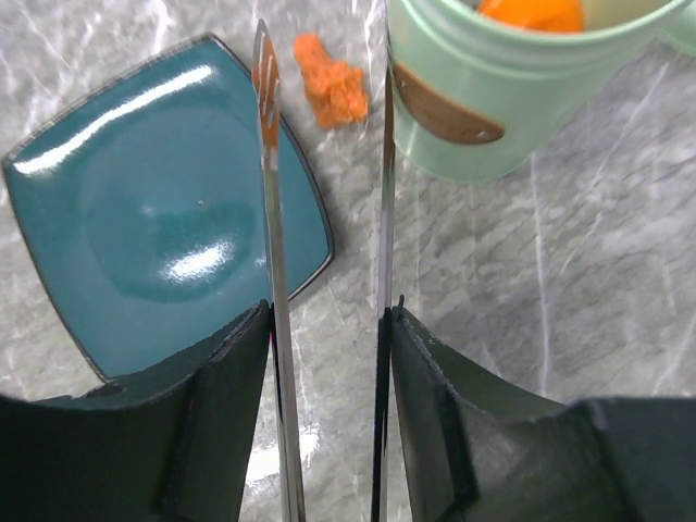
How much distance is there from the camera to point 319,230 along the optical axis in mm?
257

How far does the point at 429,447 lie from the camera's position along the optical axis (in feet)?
0.267

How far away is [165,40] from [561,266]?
0.310 metres

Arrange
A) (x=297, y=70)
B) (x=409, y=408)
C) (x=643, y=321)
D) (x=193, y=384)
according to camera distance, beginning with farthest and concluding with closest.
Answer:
(x=297, y=70)
(x=643, y=321)
(x=409, y=408)
(x=193, y=384)

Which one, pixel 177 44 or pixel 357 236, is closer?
pixel 357 236

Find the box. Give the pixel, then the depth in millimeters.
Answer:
(479,109), 169 millimeters

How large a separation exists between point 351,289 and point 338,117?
0.354 ft

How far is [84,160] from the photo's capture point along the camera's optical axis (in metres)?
0.276

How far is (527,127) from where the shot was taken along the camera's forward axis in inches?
7.36

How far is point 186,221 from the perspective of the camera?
0.274 meters

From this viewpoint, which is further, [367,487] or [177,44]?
[177,44]

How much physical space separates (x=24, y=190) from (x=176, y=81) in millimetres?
123

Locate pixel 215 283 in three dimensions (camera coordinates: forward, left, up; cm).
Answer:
(26.6, 8.2, -1.2)

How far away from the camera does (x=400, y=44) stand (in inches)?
6.62

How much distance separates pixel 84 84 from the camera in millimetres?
302

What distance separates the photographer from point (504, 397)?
72 mm

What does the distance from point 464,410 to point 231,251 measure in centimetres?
22.7

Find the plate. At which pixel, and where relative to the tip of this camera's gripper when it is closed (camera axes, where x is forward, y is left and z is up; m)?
(163, 218), offset (0.125, 0.112, 0.047)

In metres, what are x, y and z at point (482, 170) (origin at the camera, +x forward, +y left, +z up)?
(0.246, -0.079, 0.054)
